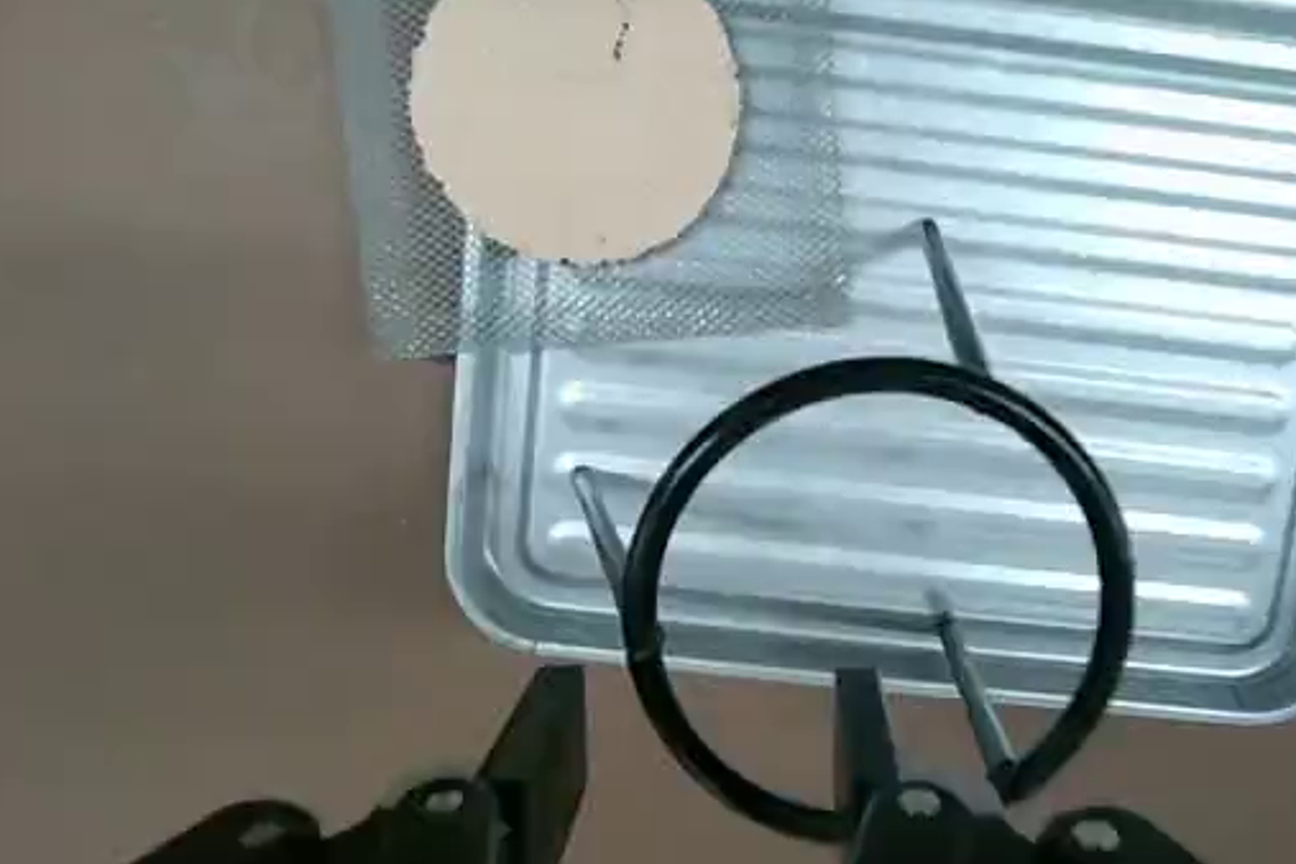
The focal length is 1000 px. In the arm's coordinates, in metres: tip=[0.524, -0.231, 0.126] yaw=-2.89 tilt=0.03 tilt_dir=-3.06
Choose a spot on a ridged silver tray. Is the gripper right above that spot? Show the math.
Ridged silver tray: at (1187, 182)
Where the gripper would land: (730, 514)
Offset right in the picture ≈ 0.126 m
Offset up in the picture ≈ 0.092 m
Picture right, in the arm's axes = (cos(yaw), sin(yaw)) = (cos(-2.89), sin(-2.89)) = (-0.969, -0.249)
Picture up, in the arm's axes = (-sin(yaw), cos(yaw)) = (0.249, -0.969)
Move = offset right × picture right + offset up × picture up = 0.126 × (-0.969, -0.249) + 0.092 × (0.249, -0.969) = (-0.099, -0.121) m
Target = tip + move = (0.524, -0.231) + (-0.099, -0.121) = (0.425, -0.352) m
Length of the move = √((-0.099)² + (-0.121)²) = 0.156 m
Lined up (within 0.02 m)? 0.156 ≥ 0.02, so no
